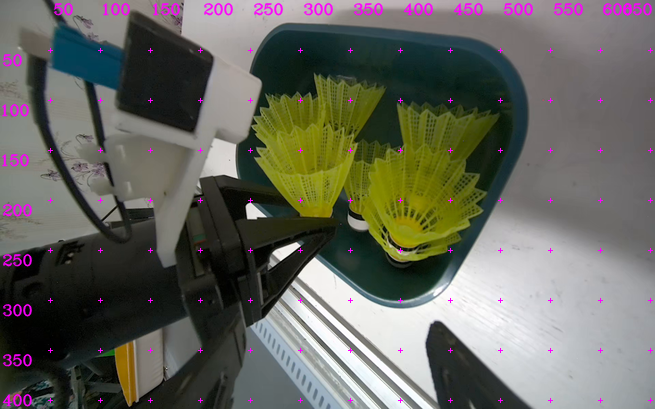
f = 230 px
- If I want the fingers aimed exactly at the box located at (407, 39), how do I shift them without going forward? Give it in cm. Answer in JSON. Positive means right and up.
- {"right_cm": 5, "up_cm": 11}
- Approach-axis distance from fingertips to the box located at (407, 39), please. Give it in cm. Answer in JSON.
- {"value_cm": 11}
